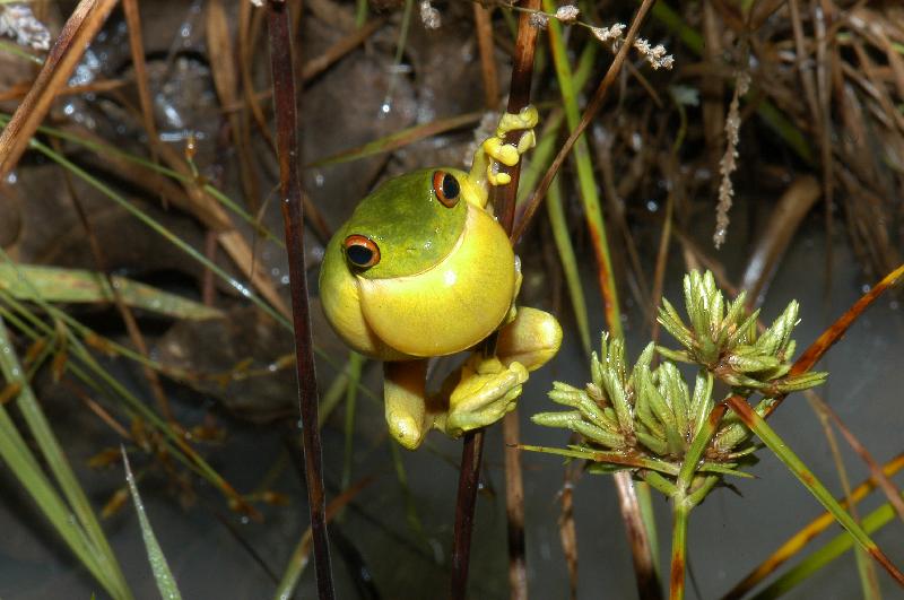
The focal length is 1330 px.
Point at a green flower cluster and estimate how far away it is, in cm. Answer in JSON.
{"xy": [666, 398], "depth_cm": 17.5}
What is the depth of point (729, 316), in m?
0.166
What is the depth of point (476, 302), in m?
0.169
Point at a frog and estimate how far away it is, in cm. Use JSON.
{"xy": [437, 293], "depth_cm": 16.9}
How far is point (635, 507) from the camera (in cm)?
25.5
